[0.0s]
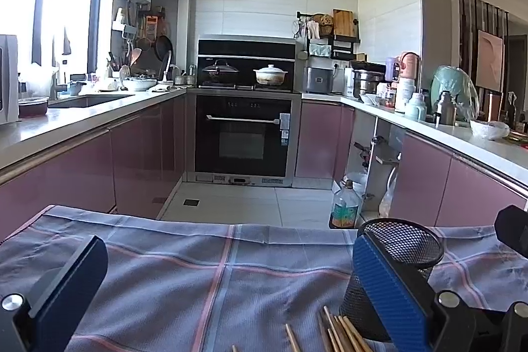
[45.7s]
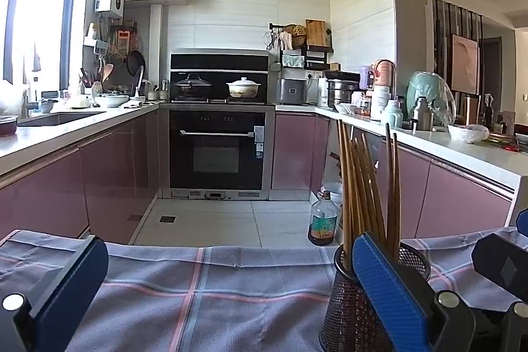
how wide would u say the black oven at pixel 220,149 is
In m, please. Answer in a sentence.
The span of the black oven at pixel 220,149 from edge to edge is 0.77 metres.
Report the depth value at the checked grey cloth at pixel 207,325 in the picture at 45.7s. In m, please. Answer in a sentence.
The checked grey cloth at pixel 207,325 in the picture at 45.7s lies at roughly 0.27 metres from the camera.
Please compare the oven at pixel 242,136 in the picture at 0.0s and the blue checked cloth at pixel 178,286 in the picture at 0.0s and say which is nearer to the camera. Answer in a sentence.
Comparing how far the oven at pixel 242,136 in the picture at 0.0s and the blue checked cloth at pixel 178,286 in the picture at 0.0s are from the camera, the nearer is the blue checked cloth.
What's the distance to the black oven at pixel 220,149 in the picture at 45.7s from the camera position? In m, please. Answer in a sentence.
The z-distance from the camera to the black oven at pixel 220,149 in the picture at 45.7s is 2.41 metres.
